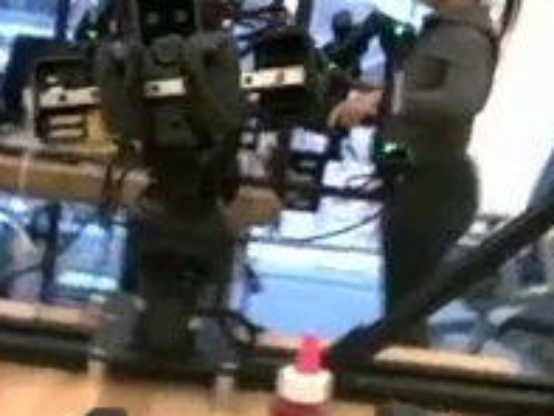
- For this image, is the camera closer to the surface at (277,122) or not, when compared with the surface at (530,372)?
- yes
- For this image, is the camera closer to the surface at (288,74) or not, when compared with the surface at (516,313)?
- yes
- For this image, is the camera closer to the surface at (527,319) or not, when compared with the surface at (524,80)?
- yes
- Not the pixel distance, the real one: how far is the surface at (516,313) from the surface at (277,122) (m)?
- The distance is about 2.375 m.
